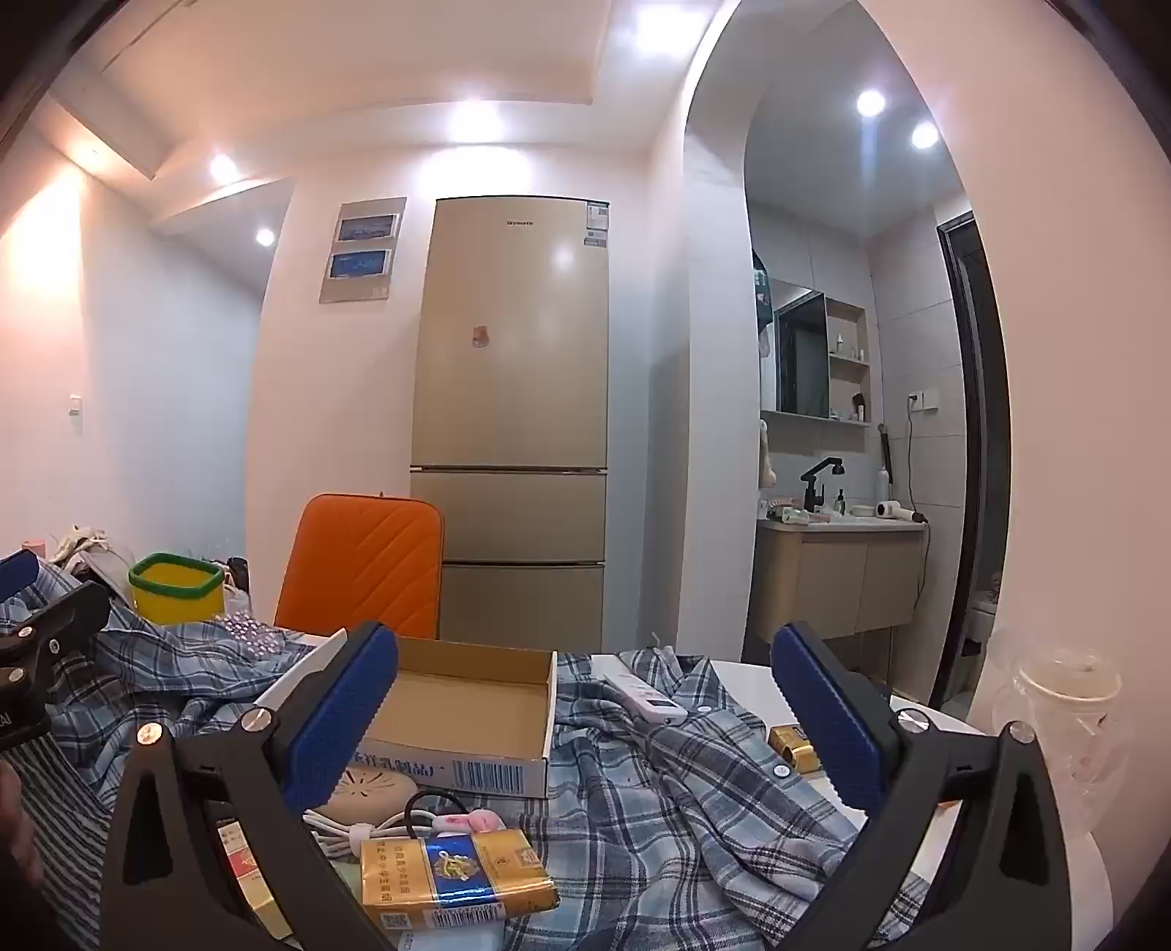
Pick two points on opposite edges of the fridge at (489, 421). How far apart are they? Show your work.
Real span ~ 51.8 cm
Endpoints: (413, 420), (606, 425)
Apparent span = sqrt((606 - 413)**2 + (425 - 420)**2) = 193 px
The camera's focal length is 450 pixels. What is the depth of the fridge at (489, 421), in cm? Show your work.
Distance from the camera = focal length * real span / apparent span = 450 * 51.8 / 193 = 120.8 cm
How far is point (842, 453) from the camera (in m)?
1.850
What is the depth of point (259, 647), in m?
0.413
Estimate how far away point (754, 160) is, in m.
1.476
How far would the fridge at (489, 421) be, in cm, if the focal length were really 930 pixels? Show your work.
Distance from the camera = focal length * real span / apparent span = 930 * 51.8 / 193 = 249.6 cm
